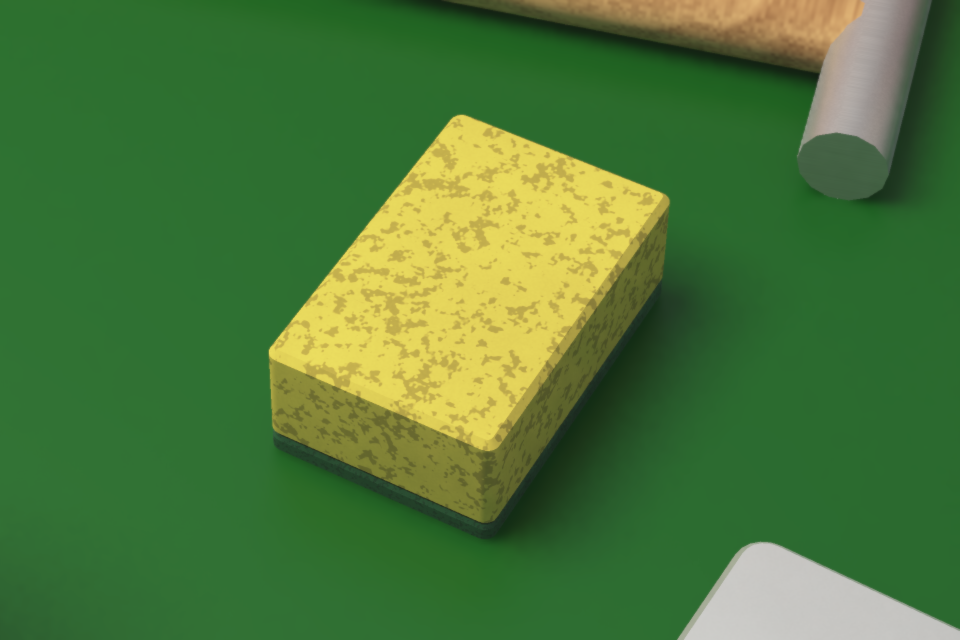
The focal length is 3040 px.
Query: Estimate the camera's range to the sponge at [468, 324]. Report lengths in m. No need to be exact. Digits only.
Result: 0.80
Query: What's the depth of the point at [855, 145] in this frame? Report lengths in m. No need to be exact. Digits only.
Result: 0.87
Query: Tell me the distance from the viewpoint to the point at [563, 129]. Report lengths in m. No need to be exact. Digits only.
Result: 0.91
Query: Give the depth of the point at [363, 254] relative to the camera. Report lengths in m. No need to be exact. Digits only.
Result: 0.82
Query: How much distance separates the camera from the point at [40, 383]? Report lengths in m. No need to be exact. Digits only.
Result: 0.84
Query: distance between the point at [855, 145] and the sponge at [468, 324]? Report lengths in m. No need to be exact. Digits only.
Result: 0.14
Query: The point at [674, 75] is how far from the camera? Report lengths in m. No need to be exact. Digits only.
Result: 0.92
Query: Tell me the distance between the camera and the point at [542, 8]. Report lengths in m. No need to be exact. Digits only.
Result: 0.93
